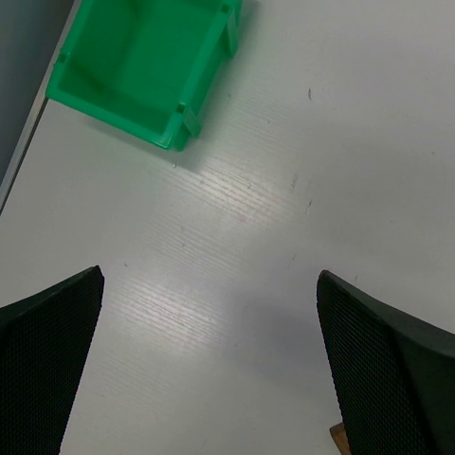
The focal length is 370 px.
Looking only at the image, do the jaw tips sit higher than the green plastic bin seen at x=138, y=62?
no
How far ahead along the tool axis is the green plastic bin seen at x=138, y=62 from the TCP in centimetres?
29.7 cm
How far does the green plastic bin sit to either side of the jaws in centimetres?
left 8.5 cm
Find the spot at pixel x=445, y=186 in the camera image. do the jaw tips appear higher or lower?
lower
